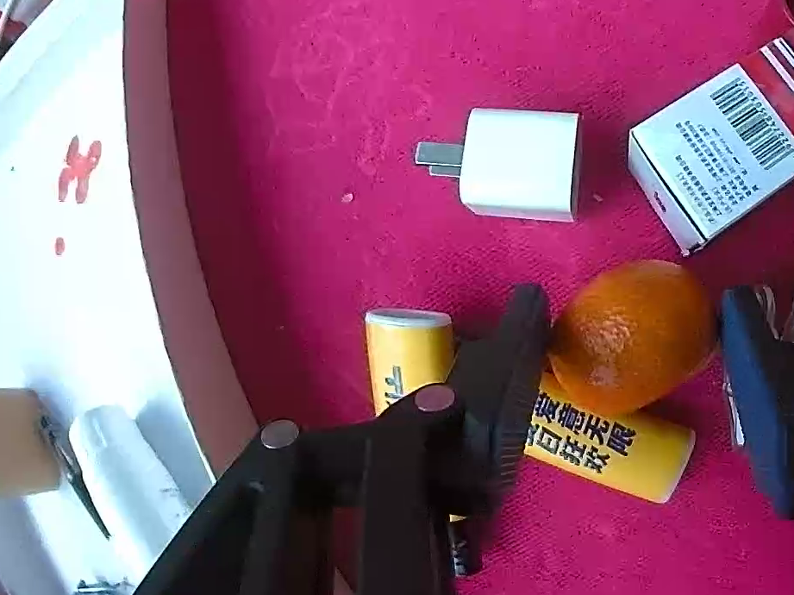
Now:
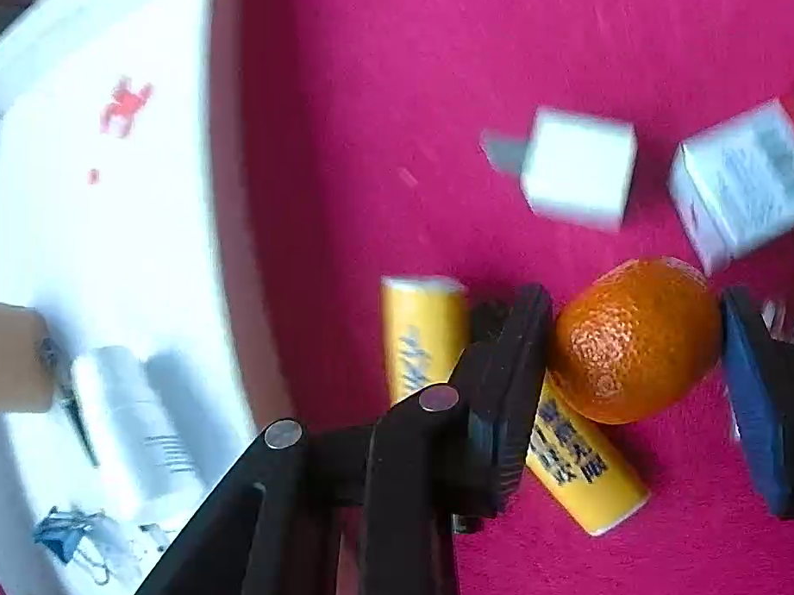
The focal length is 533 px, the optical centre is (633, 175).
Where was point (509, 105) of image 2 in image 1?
[444, 109]
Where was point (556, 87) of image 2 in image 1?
[492, 82]
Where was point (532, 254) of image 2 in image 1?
[488, 268]
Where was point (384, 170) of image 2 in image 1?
[324, 197]
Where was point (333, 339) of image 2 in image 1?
[299, 383]
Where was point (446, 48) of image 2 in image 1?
[373, 56]
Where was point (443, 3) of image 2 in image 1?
[367, 7]
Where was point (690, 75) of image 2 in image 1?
[639, 46]
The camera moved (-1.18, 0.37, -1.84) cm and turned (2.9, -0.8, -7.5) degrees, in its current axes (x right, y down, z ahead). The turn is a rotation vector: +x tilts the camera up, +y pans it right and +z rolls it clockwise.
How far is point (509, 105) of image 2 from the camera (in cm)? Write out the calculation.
Same point in image 1: (444, 109)
Lens distortion: too large to triangulate
Depth by eye: about 18.4 cm
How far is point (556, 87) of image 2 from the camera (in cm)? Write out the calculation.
Same point in image 1: (492, 82)
Lens distortion: small
With the camera's turn undone = (492, 82) rotated by (-2.9, 0.8, 7.5) degrees = (512, 93)
Parallax in x = 512 - 556 = -44 px
Pixels from centre = 512 - 633 = -121 px
Depth = (focal length * move right - pixels from centre * move ahead) / parallax = (533 * (-1.18) - (-121) * (-1.84)) / (-44) = (-628.94 - 222.64) / (-44) = -851.58 / (-44) = 19.4 cm
